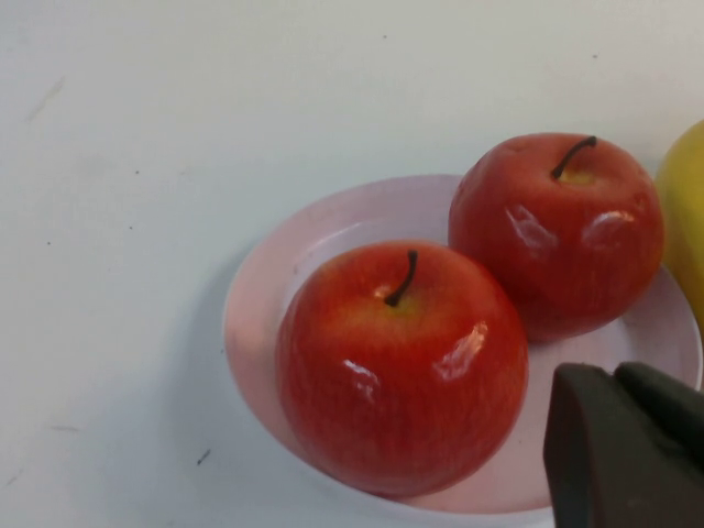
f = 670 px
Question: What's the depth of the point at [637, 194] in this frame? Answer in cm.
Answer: 23.3 cm

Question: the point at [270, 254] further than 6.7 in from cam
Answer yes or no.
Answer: Yes

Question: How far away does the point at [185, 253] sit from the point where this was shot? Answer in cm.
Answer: 32.4 cm

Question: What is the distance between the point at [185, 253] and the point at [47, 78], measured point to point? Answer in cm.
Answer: 22.1 cm

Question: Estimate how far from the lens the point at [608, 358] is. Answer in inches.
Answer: 10.6 in

